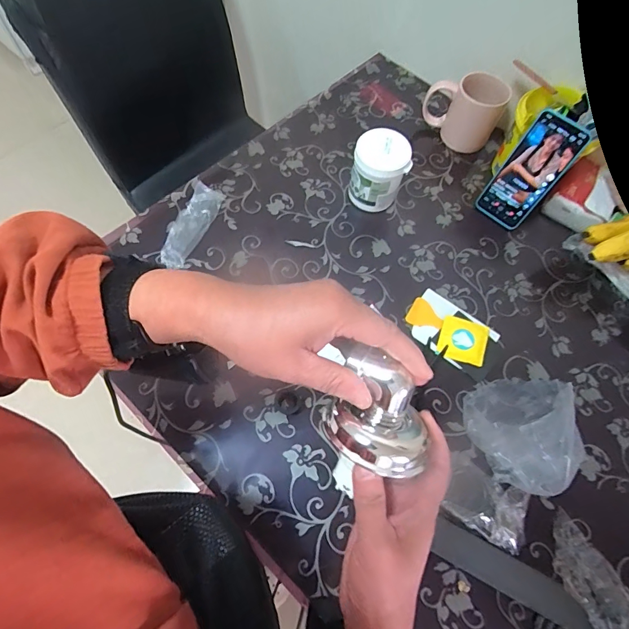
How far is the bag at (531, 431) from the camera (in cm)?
48.3
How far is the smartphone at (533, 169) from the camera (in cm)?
62.4
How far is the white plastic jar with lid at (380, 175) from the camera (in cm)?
63.7
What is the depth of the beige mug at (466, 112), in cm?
71.1
